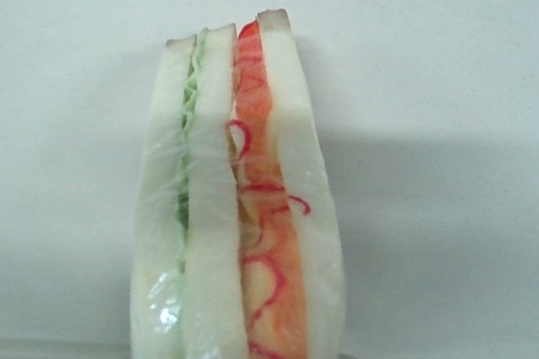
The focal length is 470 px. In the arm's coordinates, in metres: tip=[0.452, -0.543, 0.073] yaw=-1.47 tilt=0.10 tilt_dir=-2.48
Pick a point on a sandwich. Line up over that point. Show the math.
Sandwich: pixel (235, 248)
Where the gripper would land: (242, 255)
Error right in the picture ≈ 0.001 m
Error up in the picture ≈ 0.049 m
Picture right, in the arm's axes = (cos(yaw), sin(yaw)) = (cos(-1.47), sin(-1.47)) = (0.101, -0.995)
Picture up, in the arm's axes = (-sin(yaw), cos(yaw)) = (0.995, 0.101)
Move = error right × picture right + error up × picture up = 0.001 × (0.101, -0.995) + 0.049 × (0.995, 0.101) = (0.049, 0.004) m
New position = tip + move = (0.452, -0.543) + (0.049, 0.004) = (0.501, -0.539) m
Length of the move = √(0.049² + 0.004²) = 0.049 m
Lined up before moving (within 0.02 m)? 0.049 ≥ 0.02, so no
